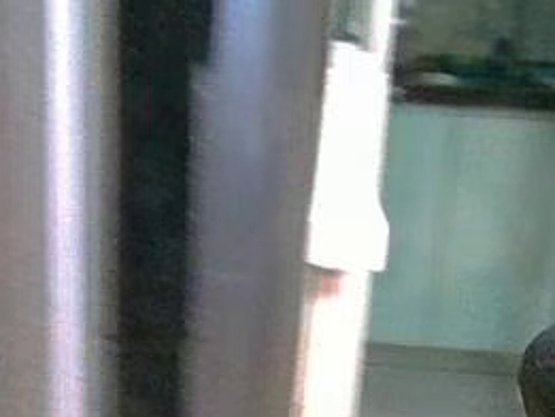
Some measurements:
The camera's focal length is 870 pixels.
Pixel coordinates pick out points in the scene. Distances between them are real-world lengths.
The point at (32, 243) and the point at (26, 45) sit about 3 centimeters from each other.
From the lens, the point at (254, 18) is about 13 centimeters away.
From the lens, the point at (32, 243) is about 12 centimeters away.
The camera's distance to the point at (26, 45) comes out to 12 centimeters.
The point at (22, 126) sits 12 centimeters from the camera.
The camera depth at the point at (130, 415) is 14 centimeters.
